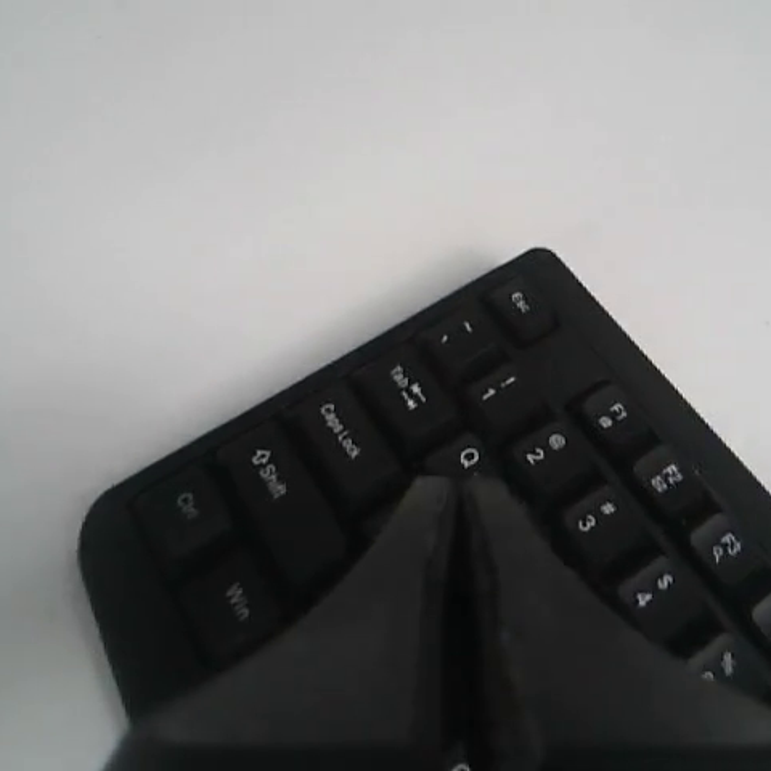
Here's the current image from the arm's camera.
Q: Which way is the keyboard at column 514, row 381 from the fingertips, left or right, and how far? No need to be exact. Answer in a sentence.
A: Measured left/right from the fingertips, the keyboard sits 16 mm right.
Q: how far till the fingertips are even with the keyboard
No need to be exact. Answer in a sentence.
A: Along the gripper's pointing direction, the keyboard lies ahead of the fingertips by 79 mm.
